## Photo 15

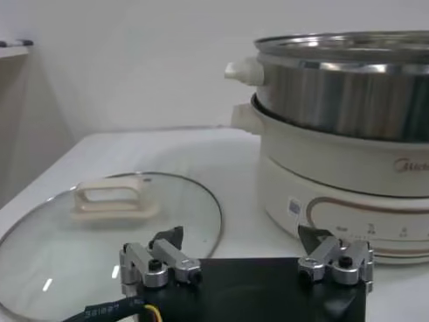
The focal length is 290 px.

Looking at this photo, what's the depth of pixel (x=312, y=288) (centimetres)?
Looks like 14.1 cm.
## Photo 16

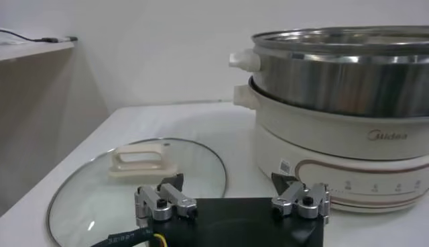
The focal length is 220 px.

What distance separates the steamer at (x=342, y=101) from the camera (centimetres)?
The depth is 23.3 cm.
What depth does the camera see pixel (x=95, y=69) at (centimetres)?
The depth is 67.0 cm.
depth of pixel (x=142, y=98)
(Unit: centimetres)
71.3 cm.
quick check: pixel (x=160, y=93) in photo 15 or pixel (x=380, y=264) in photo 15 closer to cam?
Pretty sure it's pixel (x=380, y=264) in photo 15.
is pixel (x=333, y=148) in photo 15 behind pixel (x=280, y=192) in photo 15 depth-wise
Nope
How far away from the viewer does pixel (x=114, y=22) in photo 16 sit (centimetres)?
Roughly 61.6 cm.
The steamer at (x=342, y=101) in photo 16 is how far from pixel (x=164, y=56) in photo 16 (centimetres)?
They're about 54.4 cm apart.
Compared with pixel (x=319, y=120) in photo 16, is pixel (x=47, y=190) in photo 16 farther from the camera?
Yep
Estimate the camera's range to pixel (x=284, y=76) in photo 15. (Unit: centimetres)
It's roughly 27.7 cm from the lens.
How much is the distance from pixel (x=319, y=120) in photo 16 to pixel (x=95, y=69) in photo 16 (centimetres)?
approx 66.4 cm
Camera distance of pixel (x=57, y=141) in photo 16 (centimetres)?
It's roughly 77.7 cm from the lens.
